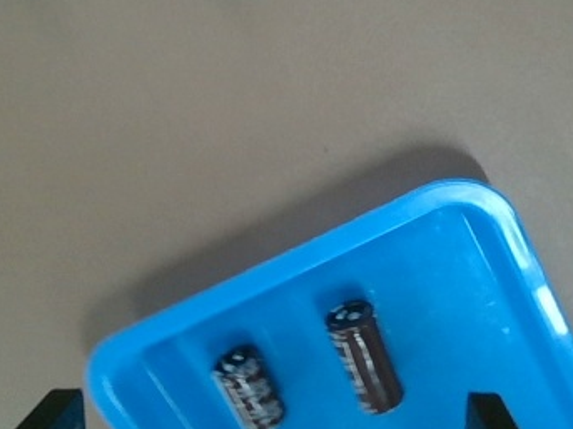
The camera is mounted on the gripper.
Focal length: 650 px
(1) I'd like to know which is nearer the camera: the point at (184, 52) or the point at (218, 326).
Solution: the point at (184, 52)
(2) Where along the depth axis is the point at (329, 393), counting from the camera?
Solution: 41.3 centimeters
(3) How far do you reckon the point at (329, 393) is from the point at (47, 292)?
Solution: 18.4 centimeters
